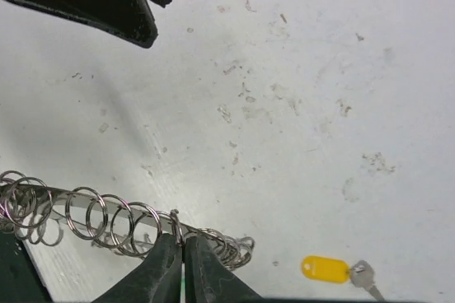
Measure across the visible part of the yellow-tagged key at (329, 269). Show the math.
Physical size ~ 4.7 cm
Edges: (302, 266), (348, 272)
Size in pixels = sqrt((348 - 302)**2 + (272 - 266)**2) = 46 px
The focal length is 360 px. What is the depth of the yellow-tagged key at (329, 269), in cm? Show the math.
Distance from the camera = focal length * physical size / size in pixels = 360 * 4.7 / 46 = 36.8 cm
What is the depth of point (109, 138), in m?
0.35
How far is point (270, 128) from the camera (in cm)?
37.1
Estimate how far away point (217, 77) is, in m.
0.38
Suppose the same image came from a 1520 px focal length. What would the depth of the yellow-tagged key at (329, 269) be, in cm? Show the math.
Distance from the camera = focal length * physical size / size in pixels = 1520 * 4.7 / 46 = 155.3 cm
